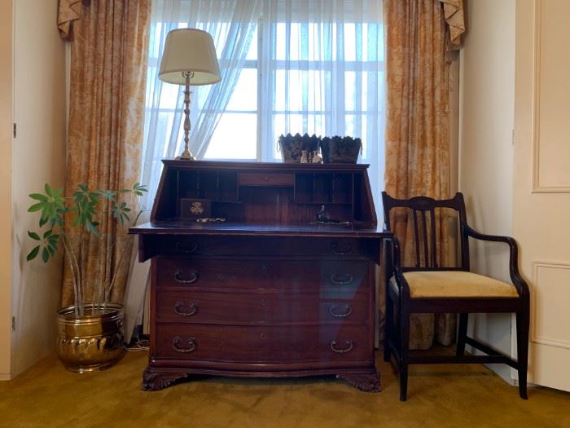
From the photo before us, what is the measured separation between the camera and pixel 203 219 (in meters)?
1.99

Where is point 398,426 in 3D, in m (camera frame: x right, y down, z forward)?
(0.44, 0.82, 1.50)

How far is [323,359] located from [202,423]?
0.58 m

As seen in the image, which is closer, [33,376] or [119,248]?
[33,376]

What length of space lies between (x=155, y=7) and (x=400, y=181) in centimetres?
180

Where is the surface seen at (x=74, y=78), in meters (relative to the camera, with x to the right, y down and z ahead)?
(-1.23, -0.79, 2.26)

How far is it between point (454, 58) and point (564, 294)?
4.85 feet

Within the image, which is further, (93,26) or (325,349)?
(93,26)

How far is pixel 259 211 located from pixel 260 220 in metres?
0.05

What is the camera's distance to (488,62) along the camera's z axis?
6.78ft

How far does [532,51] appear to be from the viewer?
1.77 m

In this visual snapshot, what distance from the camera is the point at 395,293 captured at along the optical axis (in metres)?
1.85

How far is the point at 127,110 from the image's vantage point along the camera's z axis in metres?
2.25

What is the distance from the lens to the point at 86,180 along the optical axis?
2.28m

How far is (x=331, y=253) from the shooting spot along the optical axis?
173cm

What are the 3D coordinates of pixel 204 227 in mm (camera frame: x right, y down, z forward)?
(-342, 56, 1657)

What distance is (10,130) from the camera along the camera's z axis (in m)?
1.84

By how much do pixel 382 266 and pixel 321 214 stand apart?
53cm

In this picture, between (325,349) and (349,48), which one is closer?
(325,349)

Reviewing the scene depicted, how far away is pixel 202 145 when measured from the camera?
2.32 meters

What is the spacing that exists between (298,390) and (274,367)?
169mm
